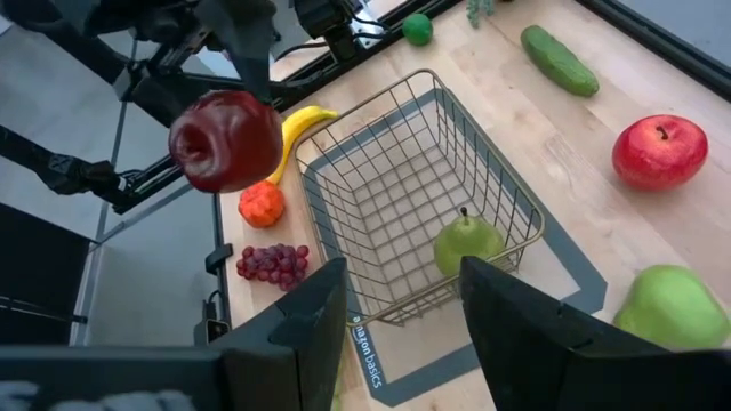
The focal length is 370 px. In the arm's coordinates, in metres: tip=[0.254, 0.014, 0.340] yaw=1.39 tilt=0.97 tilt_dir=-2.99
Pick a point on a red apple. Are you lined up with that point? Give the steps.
Red apple: pixel (660, 146)
Spot straight below the gripper: (522, 382)
Offset right in the image ≈ 0.179 m
Offset up in the image ≈ 0.200 m
Image right, in the arm's axes = (cos(yaw), sin(yaw)) = (cos(1.39), sin(1.39)) = (0.180, 0.984)
Image up, in the arm's axes = (-sin(yaw), cos(yaw)) = (-0.984, 0.180)
Move = offset right × image right + offset up × image up = 0.179 × (0.180, 0.984) + 0.200 × (-0.984, 0.180) = (-0.165, 0.212) m
Goal = tip + move = (0.254, 0.014) + (-0.165, 0.212) = (0.089, 0.226) m
Length of the move = √((-0.165)² + 0.212²) = 0.269 m
Lined up (within 0.02 m)? 0.269 ≥ 0.02, so no
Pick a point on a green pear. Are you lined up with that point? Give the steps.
Green pear: pixel (468, 238)
Spot straight below the gripper: (522, 382)
Offset right in the image ≈ -0.019 m
Offset up in the image ≈ 0.134 m
Image right, in the arm's axes = (cos(yaw), sin(yaw)) = (cos(1.39), sin(1.39)) = (0.180, 0.984)
Image up, in the arm's axes = (-sin(yaw), cos(yaw)) = (-0.984, 0.180)
Move = offset right × image right + offset up × image up = -0.019 × (0.180, 0.984) + 0.134 × (-0.984, 0.180) = (-0.135, 0.005) m
Goal = tip + move = (0.254, 0.014) + (-0.135, 0.005) = (0.119, 0.019) m
Length of the move = √((-0.135)² + 0.005²) = 0.135 m
Lined up (within 0.02 m)? 0.135 ≥ 0.02, so no
